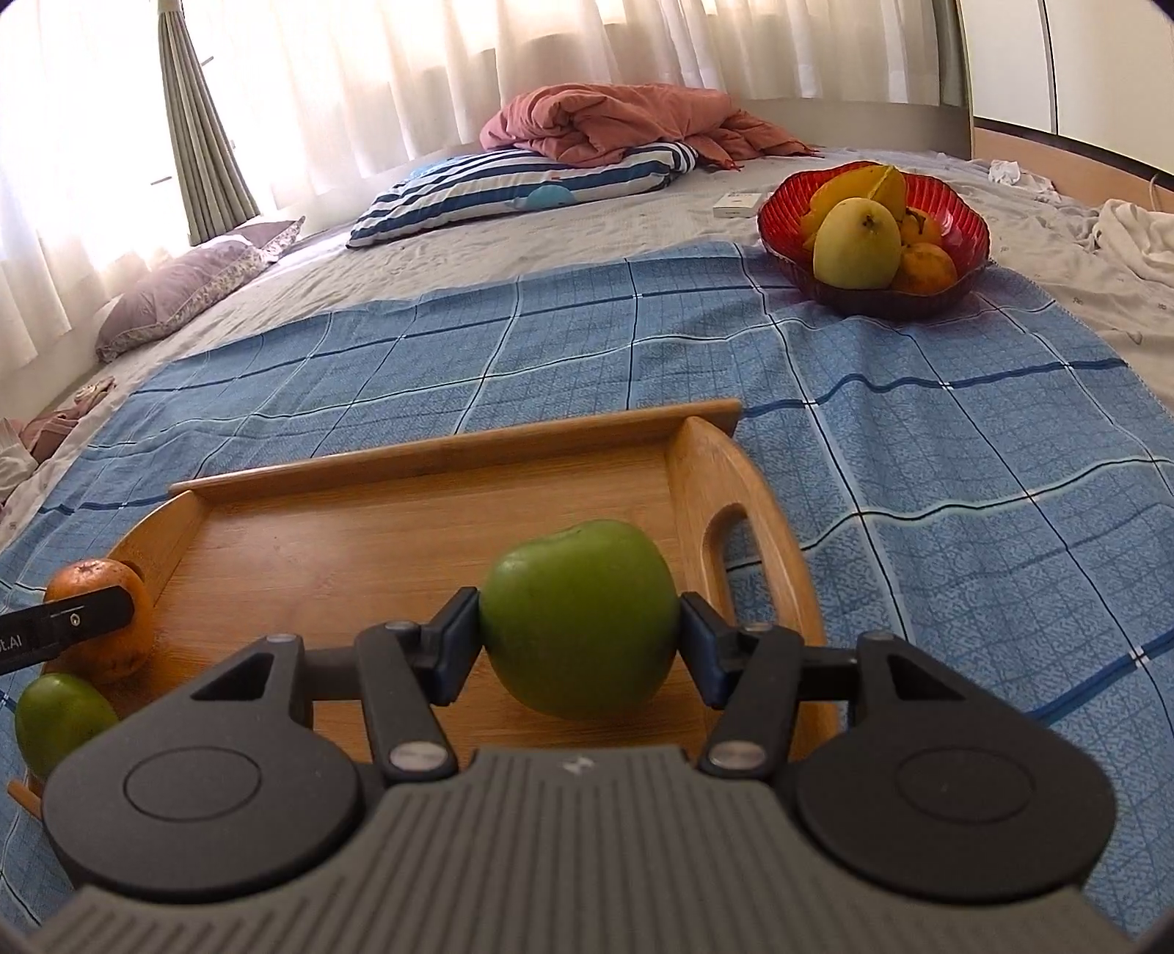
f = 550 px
In reality, the green apple @ (582, 617) is 1.8 inches wide.
The camera is separated from the green apple @ (582, 617) by 4.5 inches.
The blue checked blanket @ (918, 455) has a depth from the camera of 9.0 inches.
